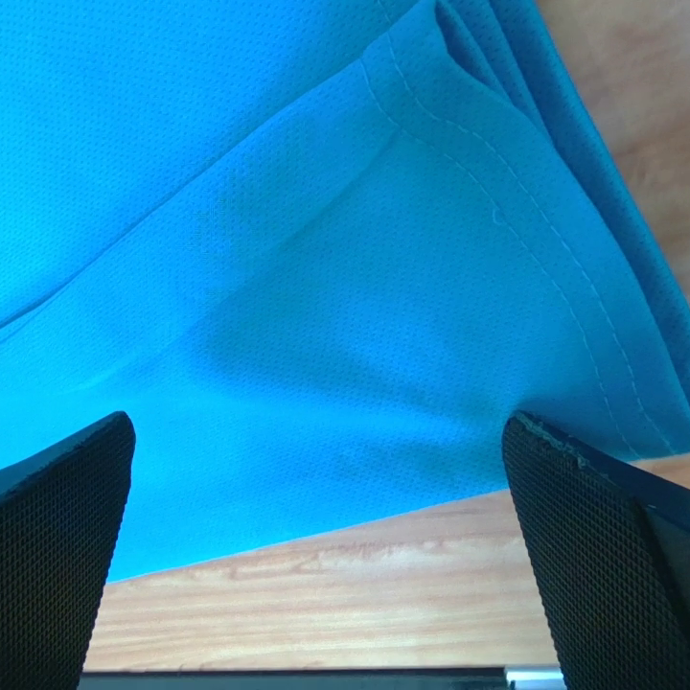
To reach the cloth at pixel <249, 221>, the hand has to go left.
